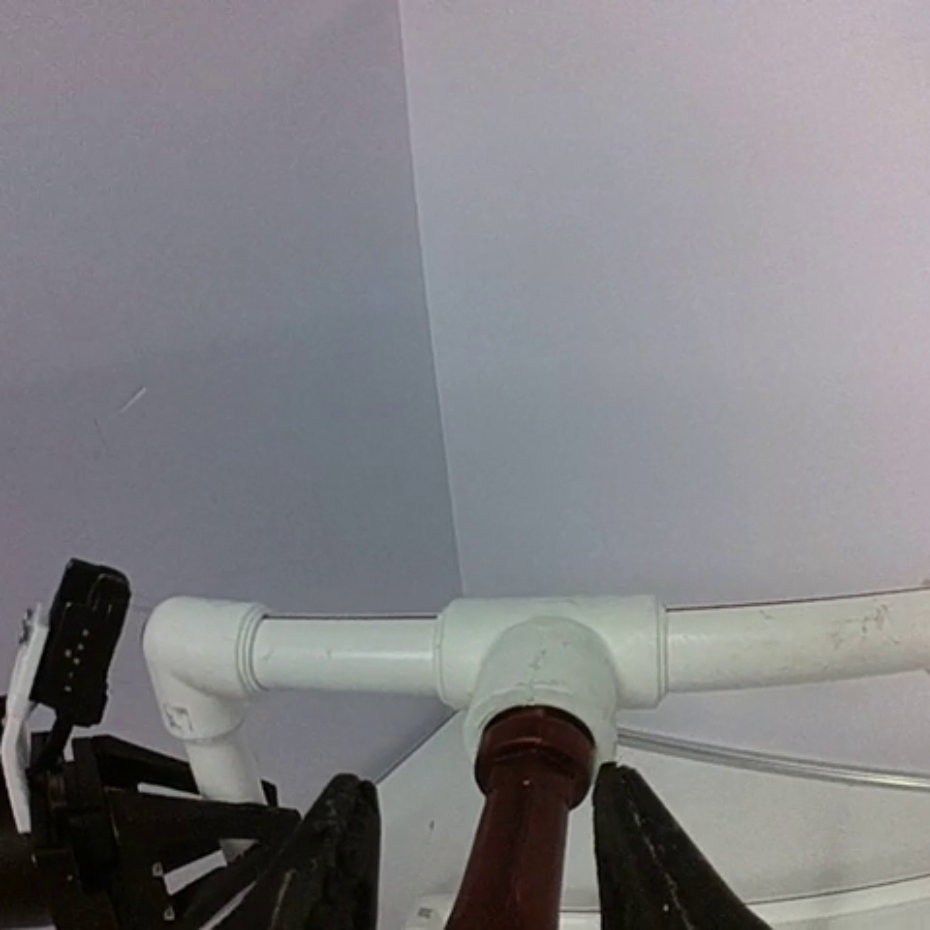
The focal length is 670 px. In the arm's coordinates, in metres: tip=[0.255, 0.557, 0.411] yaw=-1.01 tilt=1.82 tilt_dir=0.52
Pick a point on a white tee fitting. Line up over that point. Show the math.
White tee fitting: at (584, 657)
Where the gripper would land: (502, 834)
Error right in the picture ≈ 0.021 m
Error up in the picture ≈ 0.068 m
Picture right, in the arm's axes = (cos(yaw), sin(yaw)) = (cos(-1.01), sin(-1.01)) = (0.532, -0.847)
Picture up, in the arm's axes = (-sin(yaw), cos(yaw)) = (0.847, 0.532)
Move = error right * picture right + error up * picture up = 0.021 * (0.532, -0.847) + 0.068 * (0.847, 0.532) = (0.069, 0.018) m
Target = tip + move = (0.255, 0.557) + (0.069, 0.018) = (0.324, 0.575) m
Length of the move = sqrt(0.069^2 + 0.018^2) = 0.071 m
Lined up already (within 0.02 m)? 0.071 >= 0.02, so no
